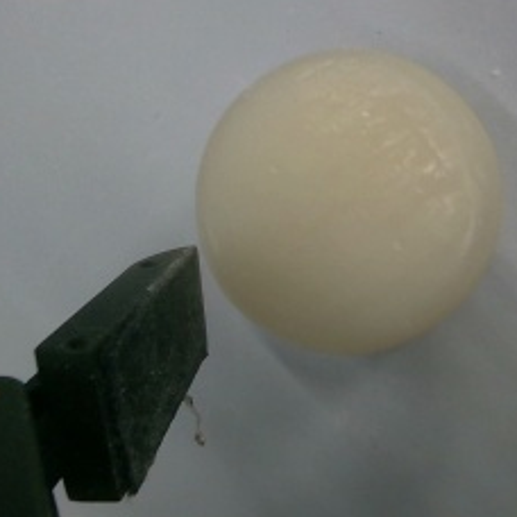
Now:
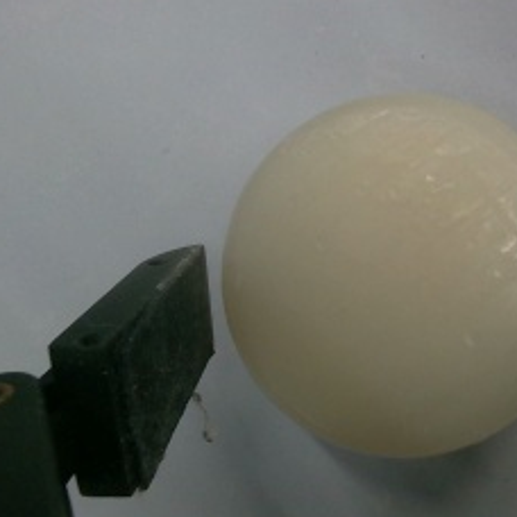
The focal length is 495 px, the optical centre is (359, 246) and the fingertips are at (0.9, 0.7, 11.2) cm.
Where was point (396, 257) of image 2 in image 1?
[336, 178]
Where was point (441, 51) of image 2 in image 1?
[395, 27]
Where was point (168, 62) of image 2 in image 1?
[160, 41]
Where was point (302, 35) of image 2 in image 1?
[275, 16]
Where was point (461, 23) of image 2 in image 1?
[413, 4]
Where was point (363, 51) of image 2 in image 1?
[328, 28]
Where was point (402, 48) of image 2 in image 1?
[361, 26]
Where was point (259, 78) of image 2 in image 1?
[238, 53]
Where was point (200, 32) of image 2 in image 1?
[188, 15]
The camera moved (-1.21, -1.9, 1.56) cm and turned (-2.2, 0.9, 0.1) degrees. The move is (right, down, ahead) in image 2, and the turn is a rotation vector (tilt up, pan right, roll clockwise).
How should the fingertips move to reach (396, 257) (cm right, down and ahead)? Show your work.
Match in image 1: (336, 178)
Lens distortion: small
With the camera's turn undone = (336, 178) rotated by (2.2, -0.9, -0.1) degrees = (328, 159)
Disparity in y = 159 - 257 = -98 px
Pixels from centre = 159 - 246 = -87 px
Depth = (focal length * move down - pixels from centre * move ahead) / disparity = (495 * (-1.9) - (-87) * 1.56) / (-98) = (-940.5 - (-135.72)) / (-98) = -804.78 / (-98) = 8.2 cm
Right of the camera = (x - centre x) * depth / focal length = (396 - 359) * 8.2 / 495 = 0.6 cm
Down from the camera = (y - centre y) * depth / focal length = (257 - 246) * 8.2 / 495 = 0.2 cm
From the fingertips = (right, down, depth) - fingertips = (0.6, 0.2, 8.2) - (0.9, 0.7, 11.2) = (-0.3, -0.5, -3.0) cm
Between the fingers? maybe
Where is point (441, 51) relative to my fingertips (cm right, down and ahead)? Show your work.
Match in image 1: (395, 27)
Lens distortion: small
With the camera's turn undone = (395, 27) rotated by (2.2, -0.9, -0.1) degrees = (387, 4)
Disparity in x = 387 - 441 = -54 px
Pixels from centre = 387 - 359 = 28 px
Depth = (focal length * move right - pixels from centre * move ahead) / disparity = (495 * (-1.21) - 28 * 1.56) / (-54) = (-598.95 - 43.68) / (-54) = -642.63 / (-54) = 11.9 cm
Right of the camera = (x - centre x) * depth / focal length = (441 - 359) * 11.9 / 495 = 2.0 cm
Down from the camera = (y - centre y) * depth / focal length = (51 - 246) * 11.9 / 495 = -4.7 cm
From the fingertips = (right, down, depth) - fingertips = (2.0, -4.7, 11.9) - (0.9, 0.7, 11.2) = (1.1, -5.4, 0.7) cm
Between the fingers? no
